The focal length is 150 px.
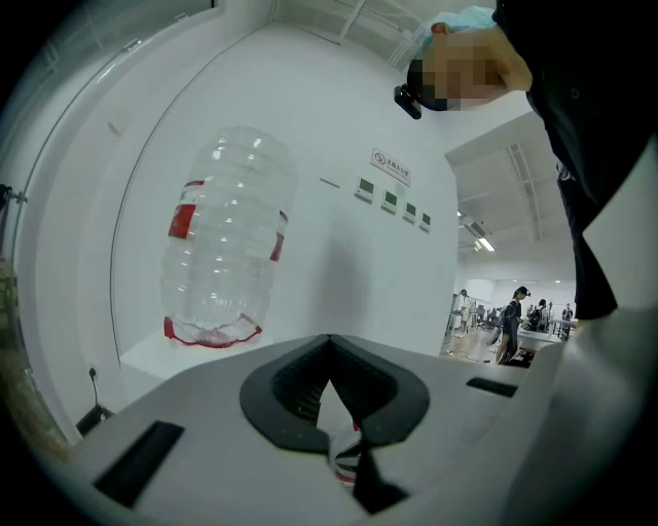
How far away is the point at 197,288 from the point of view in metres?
0.206

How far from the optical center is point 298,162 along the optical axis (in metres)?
0.515

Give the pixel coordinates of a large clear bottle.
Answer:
(227,242)

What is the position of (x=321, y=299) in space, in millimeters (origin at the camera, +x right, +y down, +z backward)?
(-24, 134, -528)

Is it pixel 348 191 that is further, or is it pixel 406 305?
pixel 406 305

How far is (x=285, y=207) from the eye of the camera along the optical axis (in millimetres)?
303

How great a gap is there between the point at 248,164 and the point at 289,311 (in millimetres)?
426

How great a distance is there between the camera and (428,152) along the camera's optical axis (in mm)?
815

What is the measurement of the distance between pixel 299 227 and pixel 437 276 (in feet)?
2.540

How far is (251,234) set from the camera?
0.242 meters

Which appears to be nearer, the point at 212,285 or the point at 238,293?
the point at 212,285

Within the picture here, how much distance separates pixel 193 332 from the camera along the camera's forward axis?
229 mm

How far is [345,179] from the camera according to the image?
580 mm

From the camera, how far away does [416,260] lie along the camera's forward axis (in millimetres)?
699

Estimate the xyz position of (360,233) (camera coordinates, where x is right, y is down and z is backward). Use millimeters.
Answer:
(125, -107, -592)

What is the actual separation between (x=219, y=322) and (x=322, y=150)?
66.6 cm

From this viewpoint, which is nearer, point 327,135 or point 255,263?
point 255,263

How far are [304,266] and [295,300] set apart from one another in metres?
0.117
